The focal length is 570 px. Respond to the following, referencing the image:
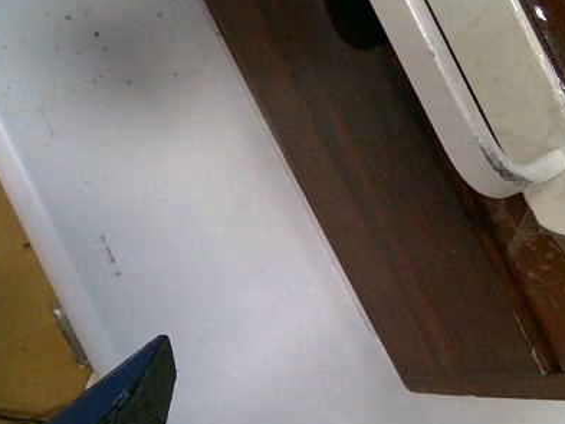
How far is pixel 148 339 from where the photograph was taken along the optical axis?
27.6 cm

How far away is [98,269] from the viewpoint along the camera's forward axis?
10.88 inches

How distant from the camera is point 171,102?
1.020ft

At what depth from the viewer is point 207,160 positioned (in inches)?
12.20

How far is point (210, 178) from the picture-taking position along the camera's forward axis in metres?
0.31

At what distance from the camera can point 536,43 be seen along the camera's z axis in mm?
164

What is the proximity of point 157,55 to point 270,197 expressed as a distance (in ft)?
0.32

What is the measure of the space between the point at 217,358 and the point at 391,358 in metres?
0.10

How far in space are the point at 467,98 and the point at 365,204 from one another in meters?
0.12

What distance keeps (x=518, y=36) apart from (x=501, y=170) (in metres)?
0.04

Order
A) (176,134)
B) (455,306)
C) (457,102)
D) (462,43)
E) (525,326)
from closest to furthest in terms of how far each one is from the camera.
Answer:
(457,102) < (462,43) < (525,326) < (455,306) < (176,134)

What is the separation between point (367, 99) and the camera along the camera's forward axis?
23.6cm

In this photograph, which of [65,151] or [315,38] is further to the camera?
[65,151]

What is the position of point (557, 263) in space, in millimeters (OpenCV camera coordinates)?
(97, 18, 191)

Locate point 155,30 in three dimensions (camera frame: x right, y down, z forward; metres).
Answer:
(-0.067, -0.097, 0.318)

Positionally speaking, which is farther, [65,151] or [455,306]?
[65,151]

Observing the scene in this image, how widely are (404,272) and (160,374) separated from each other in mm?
184

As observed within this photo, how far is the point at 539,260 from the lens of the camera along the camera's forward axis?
198 mm

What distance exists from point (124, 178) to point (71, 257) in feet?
0.15

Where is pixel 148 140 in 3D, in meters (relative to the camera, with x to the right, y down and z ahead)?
(-0.067, -0.036, 0.301)

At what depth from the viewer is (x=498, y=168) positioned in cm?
15.6

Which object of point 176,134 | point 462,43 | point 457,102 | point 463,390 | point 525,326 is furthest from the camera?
point 176,134

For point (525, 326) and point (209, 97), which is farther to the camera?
point (209, 97)
